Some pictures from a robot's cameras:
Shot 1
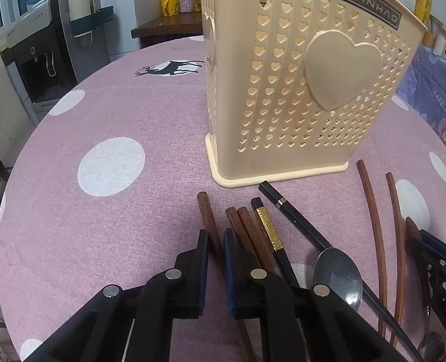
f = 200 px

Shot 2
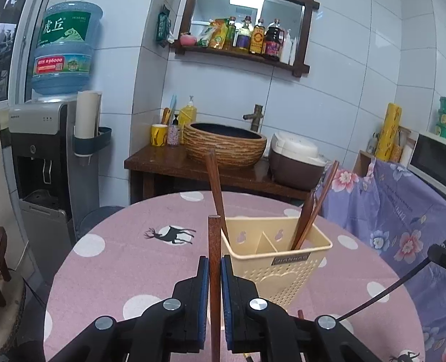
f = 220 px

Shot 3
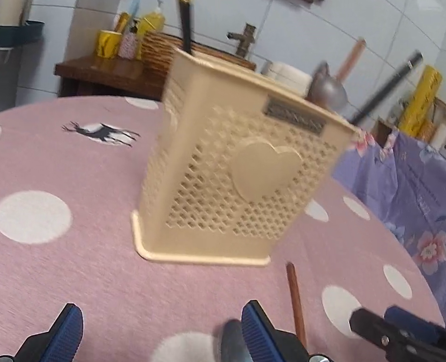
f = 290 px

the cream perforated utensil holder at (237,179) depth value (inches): 7.8
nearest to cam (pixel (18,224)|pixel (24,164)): pixel (18,224)
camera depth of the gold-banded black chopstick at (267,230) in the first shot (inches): 5.1
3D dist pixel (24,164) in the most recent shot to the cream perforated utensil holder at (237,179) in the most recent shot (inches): 8.9
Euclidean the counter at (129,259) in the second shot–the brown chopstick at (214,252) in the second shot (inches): 12.6
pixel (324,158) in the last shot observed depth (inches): 8.4
